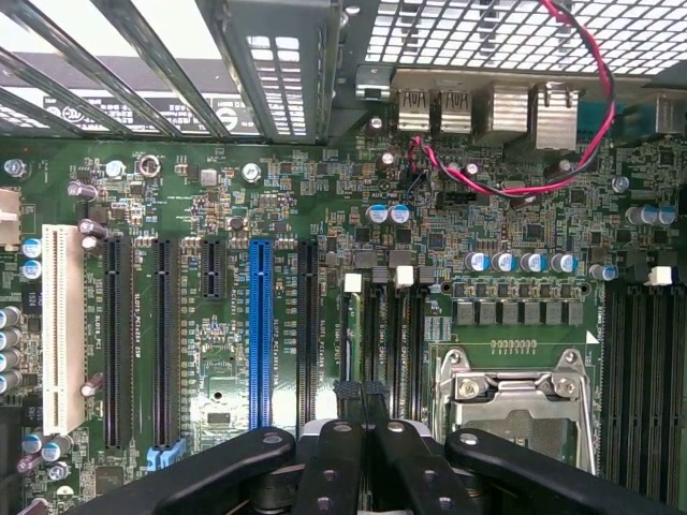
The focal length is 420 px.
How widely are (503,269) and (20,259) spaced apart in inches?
8.34

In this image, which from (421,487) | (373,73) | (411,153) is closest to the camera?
(421,487)

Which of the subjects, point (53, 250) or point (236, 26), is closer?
point (236, 26)

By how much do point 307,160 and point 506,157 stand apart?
9.0 cm

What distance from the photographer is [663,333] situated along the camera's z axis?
19.9cm

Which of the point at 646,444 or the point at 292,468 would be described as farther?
the point at 646,444

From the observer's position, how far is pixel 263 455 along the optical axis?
9.2 cm

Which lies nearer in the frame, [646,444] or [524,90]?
[524,90]

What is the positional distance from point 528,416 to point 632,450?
5.5cm

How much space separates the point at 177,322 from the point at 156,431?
0.05 meters

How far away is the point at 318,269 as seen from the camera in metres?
0.19

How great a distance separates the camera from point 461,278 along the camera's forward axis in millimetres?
195

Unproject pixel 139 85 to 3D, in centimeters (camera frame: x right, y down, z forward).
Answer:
(-6.1, -5.3, 12.6)

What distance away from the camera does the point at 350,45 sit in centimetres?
13.8

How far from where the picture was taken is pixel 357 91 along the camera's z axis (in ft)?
0.54

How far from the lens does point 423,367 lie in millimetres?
194

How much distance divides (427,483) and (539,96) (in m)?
0.15

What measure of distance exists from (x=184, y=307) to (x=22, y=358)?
73 mm

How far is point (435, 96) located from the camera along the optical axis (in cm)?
17.9

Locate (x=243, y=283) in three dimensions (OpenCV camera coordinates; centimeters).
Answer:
(-4.4, 1.0, 18.9)

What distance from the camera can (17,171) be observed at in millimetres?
180

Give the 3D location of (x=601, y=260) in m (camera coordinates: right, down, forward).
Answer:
(0.122, -0.001, 0.198)

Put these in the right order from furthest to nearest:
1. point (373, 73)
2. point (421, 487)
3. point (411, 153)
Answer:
point (411, 153), point (373, 73), point (421, 487)
